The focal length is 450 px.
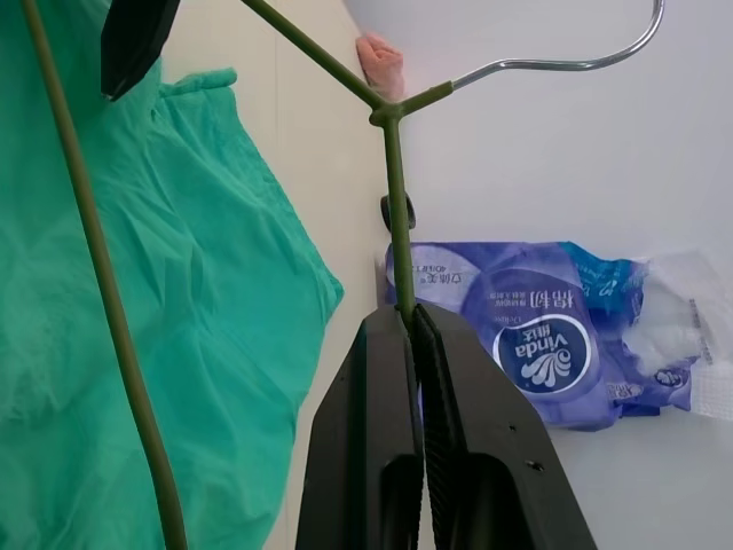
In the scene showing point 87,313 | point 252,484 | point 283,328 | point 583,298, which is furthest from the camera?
point 583,298

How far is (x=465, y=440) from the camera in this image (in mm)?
61

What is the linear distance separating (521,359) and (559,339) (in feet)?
0.181

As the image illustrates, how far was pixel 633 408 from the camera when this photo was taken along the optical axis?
544mm

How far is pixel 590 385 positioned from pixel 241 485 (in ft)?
1.380

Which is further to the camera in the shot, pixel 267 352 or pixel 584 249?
pixel 584 249

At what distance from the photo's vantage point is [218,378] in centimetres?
27.7

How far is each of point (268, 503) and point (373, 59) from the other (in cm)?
68.6

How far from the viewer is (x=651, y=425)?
55.0 centimetres

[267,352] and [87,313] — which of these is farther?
[267,352]

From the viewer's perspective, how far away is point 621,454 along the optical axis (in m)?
0.552

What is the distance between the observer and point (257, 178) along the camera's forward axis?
0.363 m

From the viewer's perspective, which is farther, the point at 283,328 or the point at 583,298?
the point at 583,298

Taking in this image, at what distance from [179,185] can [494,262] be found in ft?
1.354

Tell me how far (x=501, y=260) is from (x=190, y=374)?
42.8 cm

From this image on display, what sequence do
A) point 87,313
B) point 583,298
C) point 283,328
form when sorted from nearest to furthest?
point 87,313
point 283,328
point 583,298

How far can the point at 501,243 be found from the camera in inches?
23.10

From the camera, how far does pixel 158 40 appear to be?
20.4cm

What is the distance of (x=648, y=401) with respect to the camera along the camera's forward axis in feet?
1.764

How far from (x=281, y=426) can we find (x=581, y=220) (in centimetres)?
54.7

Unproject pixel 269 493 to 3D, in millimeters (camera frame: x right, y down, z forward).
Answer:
(-58, 138, 285)

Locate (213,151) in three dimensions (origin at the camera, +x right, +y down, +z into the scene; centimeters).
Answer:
(-10.1, -8.5, 31.1)

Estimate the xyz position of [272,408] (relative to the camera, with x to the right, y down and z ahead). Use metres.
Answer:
(-0.063, 0.094, 0.320)
